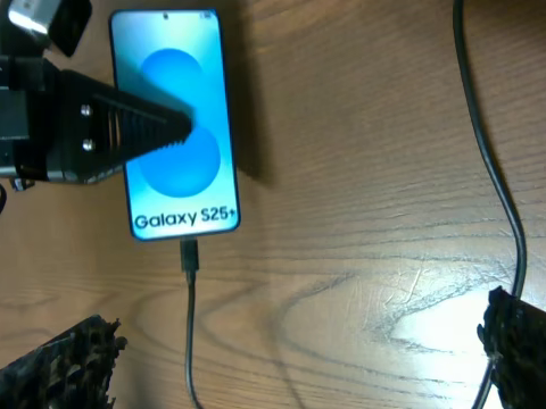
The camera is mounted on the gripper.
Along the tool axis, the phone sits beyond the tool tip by 16.1 cm.
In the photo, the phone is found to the left of the gripper.
